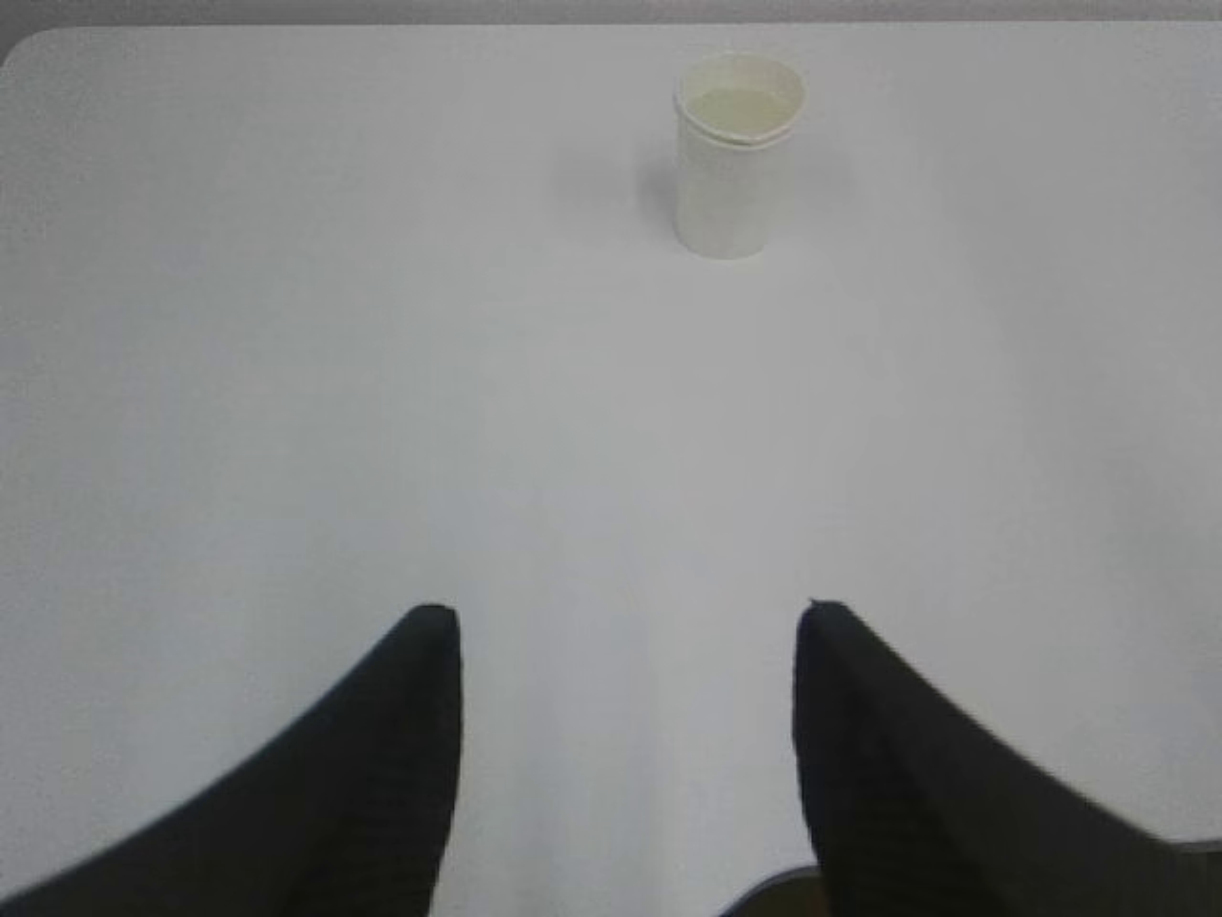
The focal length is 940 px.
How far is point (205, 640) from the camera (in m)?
0.383
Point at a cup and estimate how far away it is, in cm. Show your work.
Position in the image: (736, 100)
Endpoints: (678, 141), (776, 167)
Apparent span = √((776 - 678)² + (167 - 141)²) = 101 px
Real span ≈ 5.2 cm
Distance from the camera = focal length × real span / apparent span = 940 × 5.2 / 101 = 48.4 cm
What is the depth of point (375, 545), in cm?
41.2
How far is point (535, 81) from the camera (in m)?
0.639
